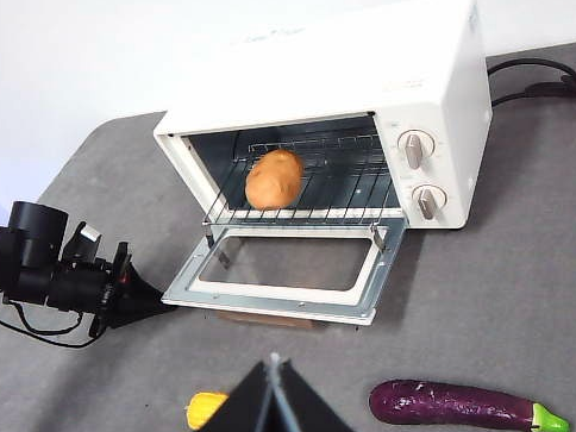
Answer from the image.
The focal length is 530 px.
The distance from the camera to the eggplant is 503 mm.
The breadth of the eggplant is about 32 mm.
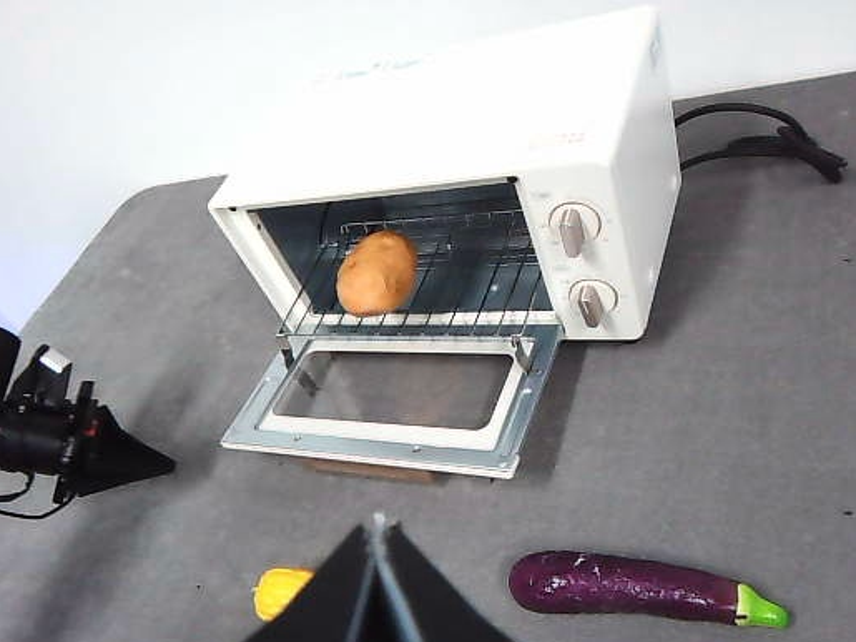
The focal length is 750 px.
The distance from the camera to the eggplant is 503 mm.
